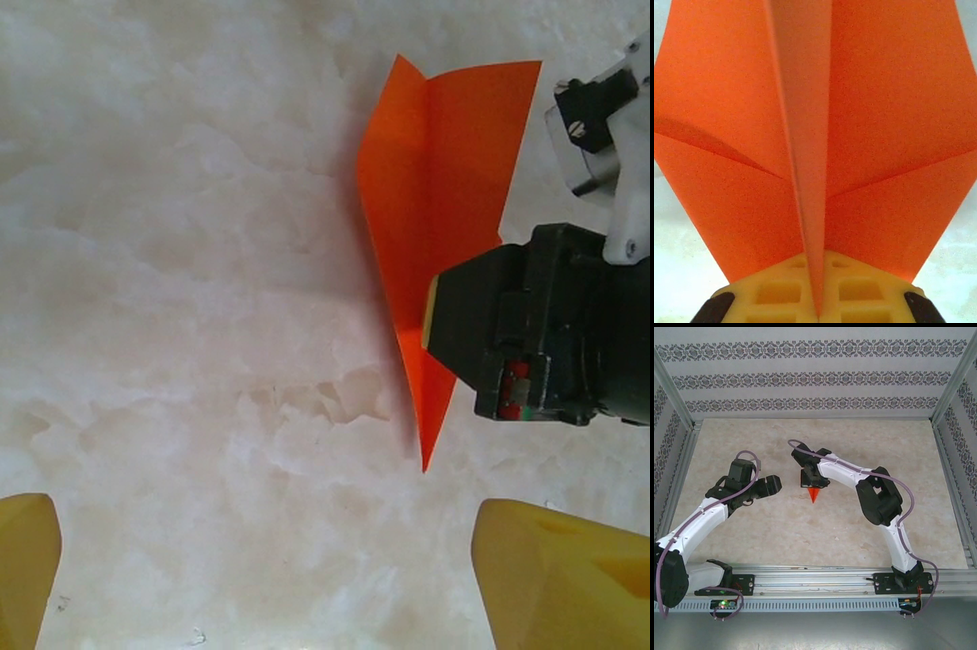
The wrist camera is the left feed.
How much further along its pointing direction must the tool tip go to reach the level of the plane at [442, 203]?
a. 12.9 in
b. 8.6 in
b.
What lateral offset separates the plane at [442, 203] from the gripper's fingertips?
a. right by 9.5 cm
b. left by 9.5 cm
a.
